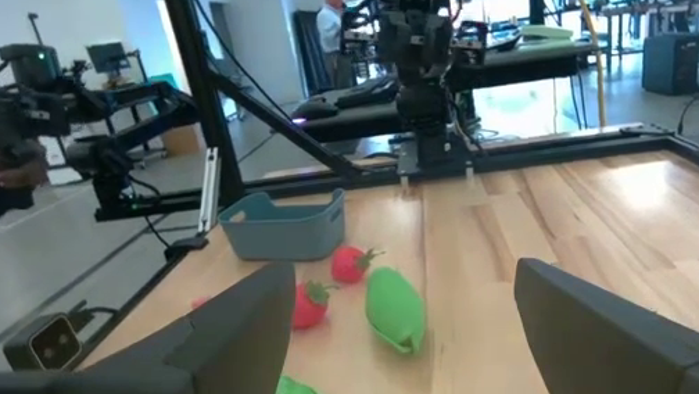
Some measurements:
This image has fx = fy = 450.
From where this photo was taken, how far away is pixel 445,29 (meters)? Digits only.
0.547
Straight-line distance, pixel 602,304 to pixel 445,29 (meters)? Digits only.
0.527
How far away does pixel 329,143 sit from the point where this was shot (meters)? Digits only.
1.118
